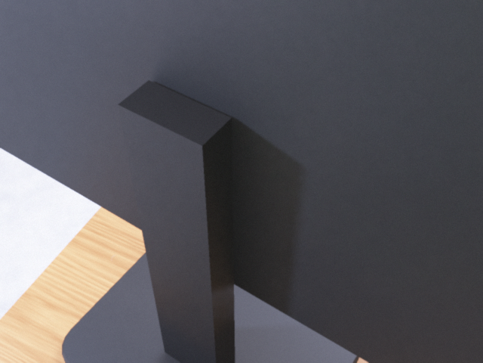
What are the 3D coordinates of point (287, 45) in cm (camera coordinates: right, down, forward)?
(2.0, -5.8, 26.2)

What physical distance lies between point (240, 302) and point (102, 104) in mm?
246

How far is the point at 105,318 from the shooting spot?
53.8 centimetres

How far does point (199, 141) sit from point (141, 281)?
29.6 centimetres

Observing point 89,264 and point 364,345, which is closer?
point 364,345

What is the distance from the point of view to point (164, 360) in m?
0.51

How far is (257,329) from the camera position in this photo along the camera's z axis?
531mm

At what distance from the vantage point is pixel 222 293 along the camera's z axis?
410mm

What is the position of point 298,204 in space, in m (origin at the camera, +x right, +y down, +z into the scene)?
(0.030, 0.012, 0.327)

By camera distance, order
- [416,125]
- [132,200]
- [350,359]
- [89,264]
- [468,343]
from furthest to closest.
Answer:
1. [89,264]
2. [350,359]
3. [132,200]
4. [468,343]
5. [416,125]

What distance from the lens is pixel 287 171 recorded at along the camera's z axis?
315 mm

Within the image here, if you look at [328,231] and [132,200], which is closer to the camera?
[328,231]

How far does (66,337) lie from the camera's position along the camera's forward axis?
20.69 inches

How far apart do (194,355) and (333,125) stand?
0.898 feet

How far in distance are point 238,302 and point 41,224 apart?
1304mm

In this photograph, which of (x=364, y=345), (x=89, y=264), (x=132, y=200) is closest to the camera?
(x=364, y=345)

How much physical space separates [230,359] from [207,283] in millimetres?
132

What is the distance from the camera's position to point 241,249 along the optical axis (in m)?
0.39

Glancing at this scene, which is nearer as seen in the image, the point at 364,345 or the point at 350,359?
the point at 364,345

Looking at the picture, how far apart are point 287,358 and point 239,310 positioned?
61mm

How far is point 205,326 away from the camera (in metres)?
0.43

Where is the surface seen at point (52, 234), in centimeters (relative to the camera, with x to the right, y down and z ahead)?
(-52.7, 14.6, 170.2)

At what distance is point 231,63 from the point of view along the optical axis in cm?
28.9
